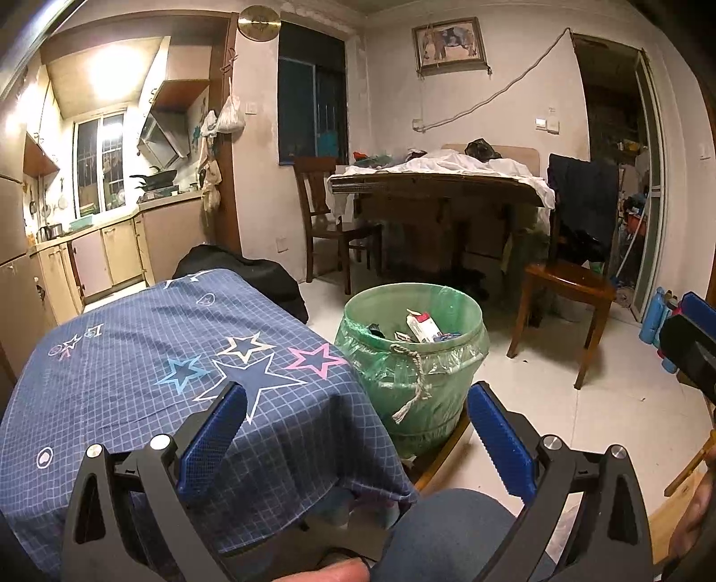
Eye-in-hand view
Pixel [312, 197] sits 1.9m from the camera.
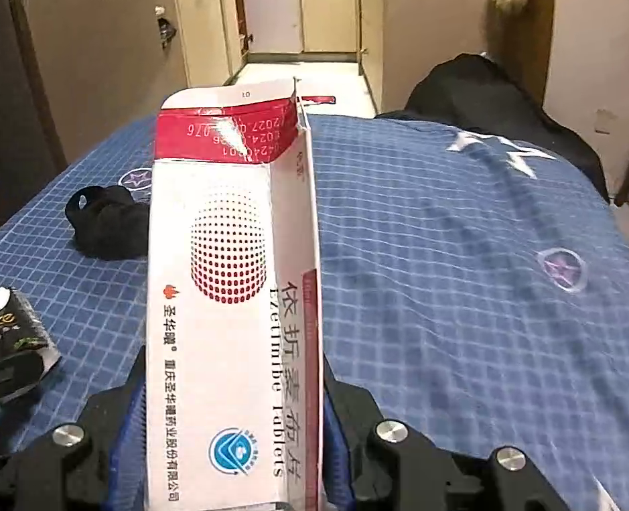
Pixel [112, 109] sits 1.0m from the camera.
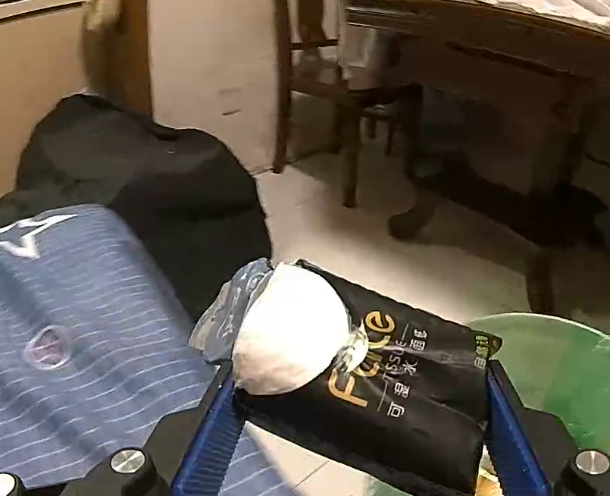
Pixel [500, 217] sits 1.2m from the camera.
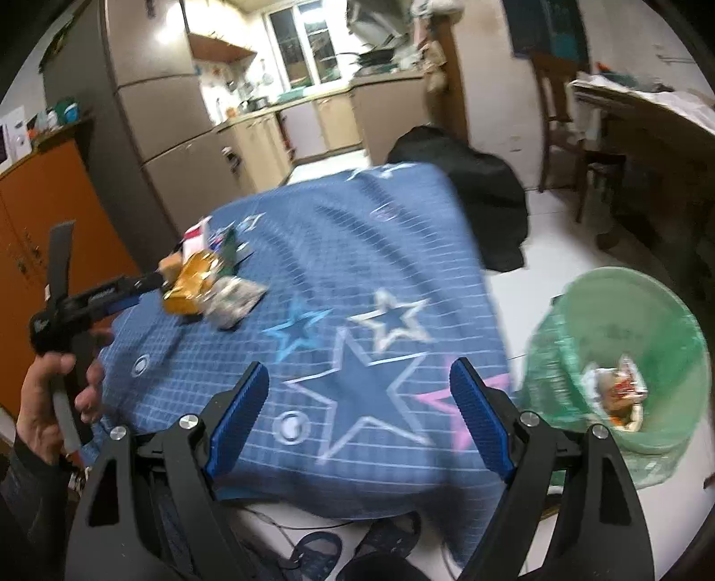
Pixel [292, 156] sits 3.0m from the camera.
